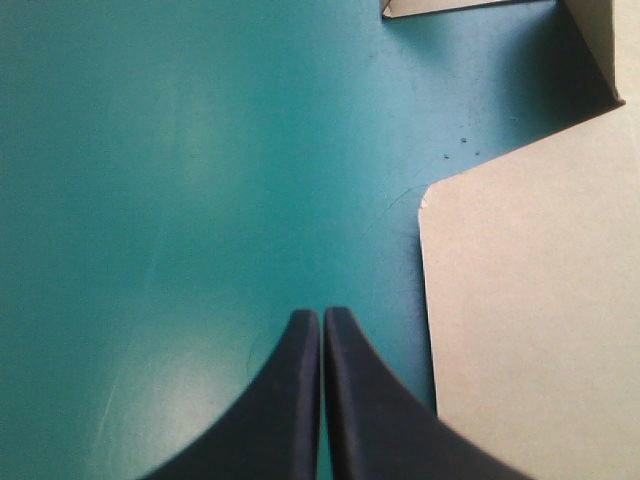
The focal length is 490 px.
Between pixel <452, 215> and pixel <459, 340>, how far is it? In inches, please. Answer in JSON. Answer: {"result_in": 2.6}
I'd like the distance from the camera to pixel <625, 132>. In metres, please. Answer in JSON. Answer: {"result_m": 0.268}
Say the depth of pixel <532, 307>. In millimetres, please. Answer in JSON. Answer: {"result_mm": 253}
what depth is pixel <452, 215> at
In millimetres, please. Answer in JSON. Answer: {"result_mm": 272}
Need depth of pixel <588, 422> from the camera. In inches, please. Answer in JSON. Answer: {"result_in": 9.3}
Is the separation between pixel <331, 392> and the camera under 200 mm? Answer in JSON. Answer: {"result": true}
